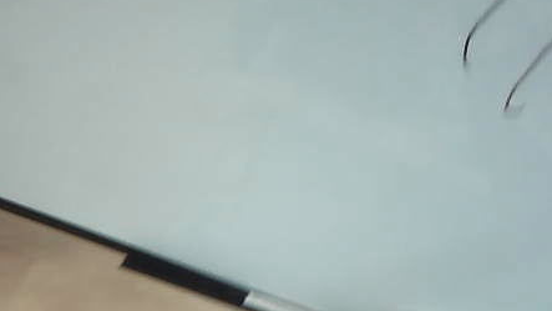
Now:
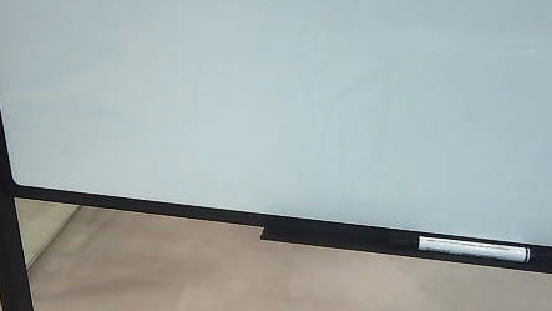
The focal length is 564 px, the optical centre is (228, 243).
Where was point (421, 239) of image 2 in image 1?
[250, 294]
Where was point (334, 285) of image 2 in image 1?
hidden
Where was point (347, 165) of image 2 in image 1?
[206, 223]
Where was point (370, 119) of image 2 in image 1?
[232, 194]
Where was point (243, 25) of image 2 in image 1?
[149, 91]
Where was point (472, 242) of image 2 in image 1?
[286, 304]
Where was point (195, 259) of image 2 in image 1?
[51, 234]
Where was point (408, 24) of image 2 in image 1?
[276, 134]
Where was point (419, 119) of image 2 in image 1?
[268, 205]
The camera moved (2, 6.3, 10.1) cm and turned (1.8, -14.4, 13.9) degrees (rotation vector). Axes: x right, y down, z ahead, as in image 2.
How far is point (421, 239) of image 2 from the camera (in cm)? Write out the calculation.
Same point in image 1: (250, 294)
Lens distortion: small
Without the rotation = (250, 294) rotated by (-1.8, 14.4, -13.9) degrees = (410, 290)
Disparity in y = 290 - 239 = 51 px
Pixels from centre = 290 - 243 = 47 px
Depth = (focal length * move down - pixels from centre * move ahead) / disparity = (564 * 6.3 - 47 * 10.1) / 51 = (3553.2 - 474.7) / 51 = 3078.5 / 51 = 60.4 cm
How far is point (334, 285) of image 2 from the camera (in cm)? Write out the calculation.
Same point in image 1: hidden, so can't triangulate
Estimated depth ~ 172.6 cm
